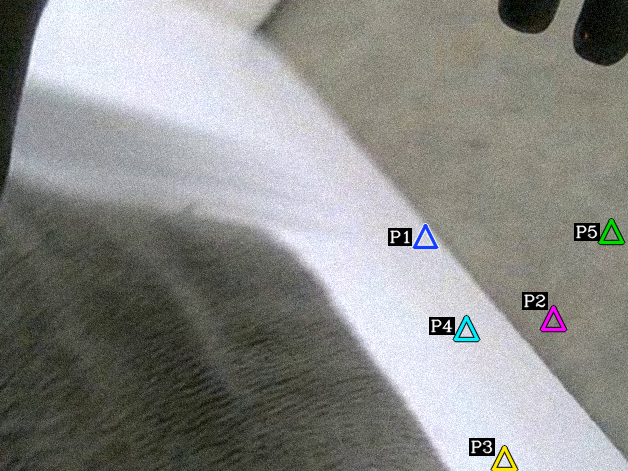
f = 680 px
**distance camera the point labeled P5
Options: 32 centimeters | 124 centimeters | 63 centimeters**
63 centimeters

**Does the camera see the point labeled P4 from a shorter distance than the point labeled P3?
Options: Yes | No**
No

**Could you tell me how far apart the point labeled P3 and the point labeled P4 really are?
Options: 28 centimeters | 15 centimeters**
15 centimeters

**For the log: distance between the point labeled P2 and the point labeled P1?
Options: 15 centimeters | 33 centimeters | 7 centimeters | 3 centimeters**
15 centimeters

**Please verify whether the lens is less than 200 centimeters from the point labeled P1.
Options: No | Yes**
Yes

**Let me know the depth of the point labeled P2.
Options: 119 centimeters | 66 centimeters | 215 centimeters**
66 centimeters

